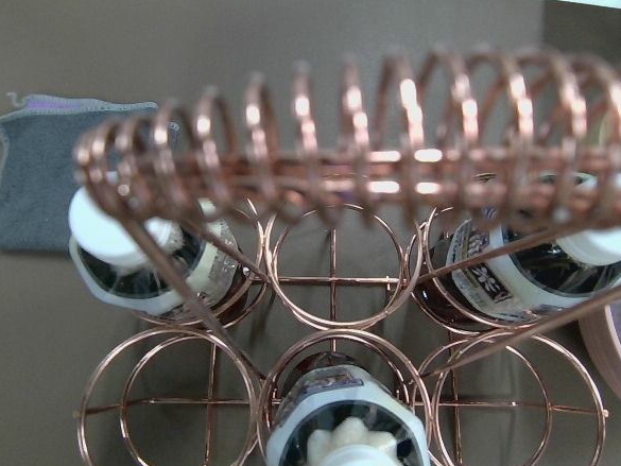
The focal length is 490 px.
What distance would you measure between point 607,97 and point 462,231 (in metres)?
0.211

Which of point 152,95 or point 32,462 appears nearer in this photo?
point 32,462

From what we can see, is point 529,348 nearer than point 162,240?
No

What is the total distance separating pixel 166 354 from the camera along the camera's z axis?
1.190 ft

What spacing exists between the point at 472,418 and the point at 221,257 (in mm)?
238

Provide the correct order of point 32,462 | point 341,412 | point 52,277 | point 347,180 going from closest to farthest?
point 347,180
point 341,412
point 32,462
point 52,277

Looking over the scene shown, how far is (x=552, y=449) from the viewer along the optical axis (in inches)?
13.63

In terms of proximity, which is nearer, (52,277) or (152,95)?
(52,277)

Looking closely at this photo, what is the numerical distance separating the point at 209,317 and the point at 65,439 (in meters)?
0.291

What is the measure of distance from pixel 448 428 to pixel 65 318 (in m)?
0.291

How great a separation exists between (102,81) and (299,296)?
247 mm

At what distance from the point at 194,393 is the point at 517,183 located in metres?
0.335

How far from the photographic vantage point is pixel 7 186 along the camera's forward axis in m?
0.382

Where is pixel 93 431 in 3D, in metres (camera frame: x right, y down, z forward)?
(-0.152, 0.140, 0.347)

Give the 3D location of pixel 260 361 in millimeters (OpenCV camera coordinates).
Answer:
(-36, 94, 360)

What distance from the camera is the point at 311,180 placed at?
60 mm

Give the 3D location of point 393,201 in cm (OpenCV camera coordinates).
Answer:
(1.1, -0.4, 6.7)

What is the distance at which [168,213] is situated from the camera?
69 millimetres

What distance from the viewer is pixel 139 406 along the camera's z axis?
0.353 metres

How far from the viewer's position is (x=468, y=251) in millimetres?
244

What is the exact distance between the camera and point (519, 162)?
2.40 inches

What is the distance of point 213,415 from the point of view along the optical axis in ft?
1.151

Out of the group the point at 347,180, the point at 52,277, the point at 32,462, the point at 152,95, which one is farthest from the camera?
the point at 152,95
